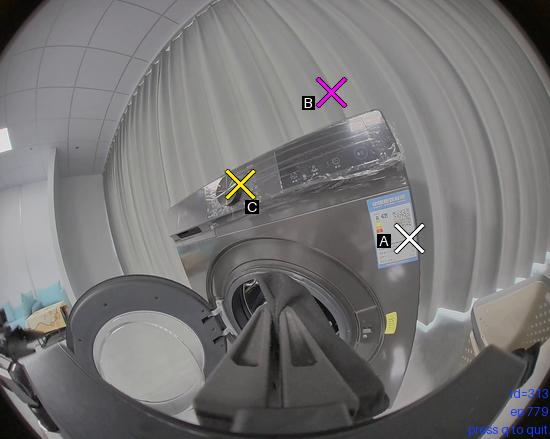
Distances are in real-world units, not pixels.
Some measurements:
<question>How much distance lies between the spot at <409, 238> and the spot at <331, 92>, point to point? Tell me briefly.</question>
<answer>roughly 25.9 in</answer>
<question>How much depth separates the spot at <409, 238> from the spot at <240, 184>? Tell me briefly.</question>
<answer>Looks like 4.0 in.</answer>
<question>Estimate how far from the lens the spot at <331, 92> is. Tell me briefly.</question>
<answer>20.7 in, roughly.</answer>
